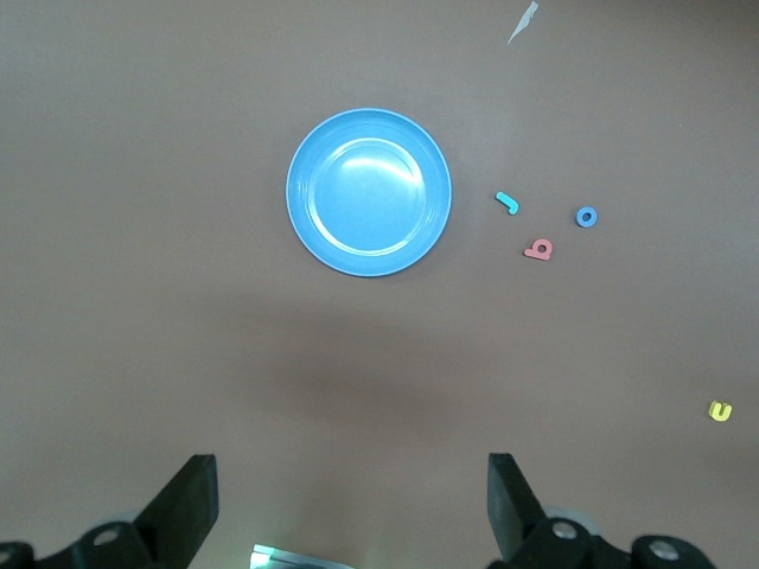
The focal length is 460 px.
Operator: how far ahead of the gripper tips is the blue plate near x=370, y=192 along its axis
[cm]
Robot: 41.5 centimetres
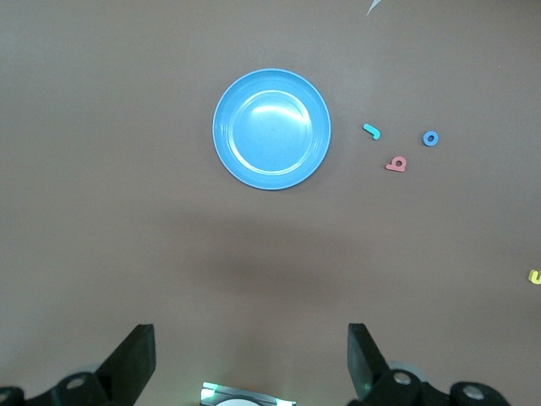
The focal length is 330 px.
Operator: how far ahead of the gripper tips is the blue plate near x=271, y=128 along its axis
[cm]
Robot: 41.3 centimetres
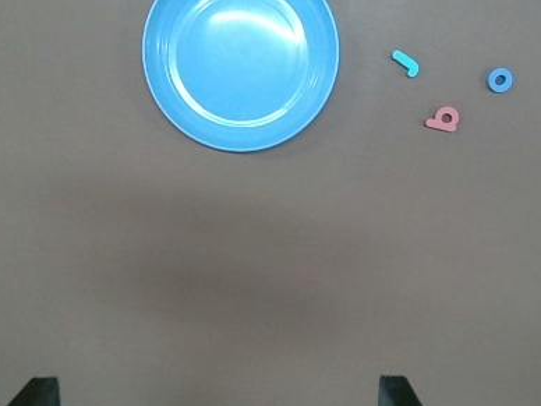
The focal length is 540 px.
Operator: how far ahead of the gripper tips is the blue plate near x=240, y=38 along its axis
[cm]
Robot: 40.7 centimetres
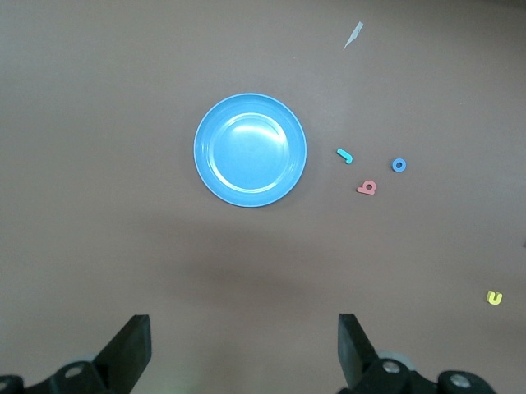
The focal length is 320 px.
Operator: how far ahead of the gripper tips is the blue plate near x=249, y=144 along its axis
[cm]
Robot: 42.1 centimetres
